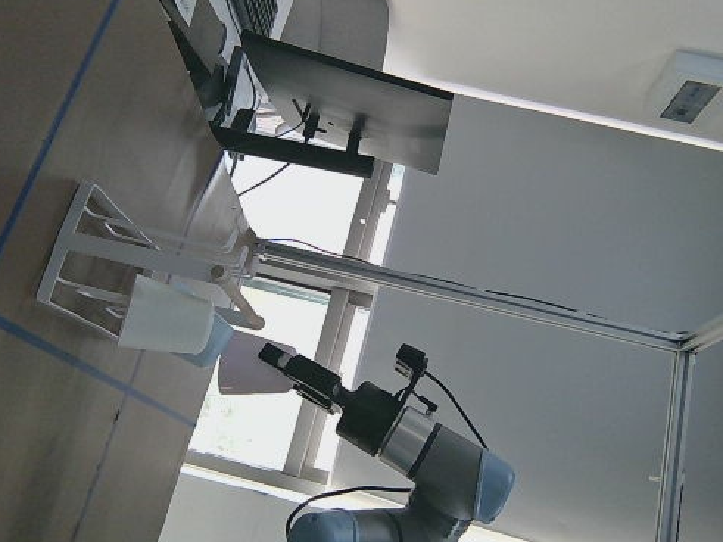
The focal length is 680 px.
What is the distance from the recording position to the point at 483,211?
112.28 inches

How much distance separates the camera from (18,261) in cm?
63.3

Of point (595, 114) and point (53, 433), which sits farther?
point (595, 114)

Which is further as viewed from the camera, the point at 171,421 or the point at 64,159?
the point at 171,421

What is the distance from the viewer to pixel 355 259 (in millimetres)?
1434

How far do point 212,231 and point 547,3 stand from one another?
1709mm

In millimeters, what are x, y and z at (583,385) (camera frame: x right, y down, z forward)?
(845, 434, 2584)

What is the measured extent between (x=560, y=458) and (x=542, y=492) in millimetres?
141

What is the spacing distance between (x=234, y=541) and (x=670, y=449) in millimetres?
1593

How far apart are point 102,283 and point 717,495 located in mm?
2451

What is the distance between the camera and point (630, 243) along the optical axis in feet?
9.150

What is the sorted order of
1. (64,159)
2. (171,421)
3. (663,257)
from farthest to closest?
(663,257), (171,421), (64,159)

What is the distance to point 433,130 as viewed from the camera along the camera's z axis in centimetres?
112.5

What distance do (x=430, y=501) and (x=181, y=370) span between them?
0.579m

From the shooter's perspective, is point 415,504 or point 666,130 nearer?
point 415,504

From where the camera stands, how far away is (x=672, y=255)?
2.771 m

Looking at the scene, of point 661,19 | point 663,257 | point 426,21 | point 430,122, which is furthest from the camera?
point 663,257

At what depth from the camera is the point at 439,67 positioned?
9.350 feet

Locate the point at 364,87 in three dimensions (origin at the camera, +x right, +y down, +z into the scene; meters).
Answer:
(0.004, -0.271, 1.019)

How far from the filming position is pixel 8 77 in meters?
0.563

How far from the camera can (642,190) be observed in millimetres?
2851

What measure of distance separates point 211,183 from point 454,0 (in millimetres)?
1678

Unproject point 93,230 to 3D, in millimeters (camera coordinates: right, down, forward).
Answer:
(-294, -44, 758)
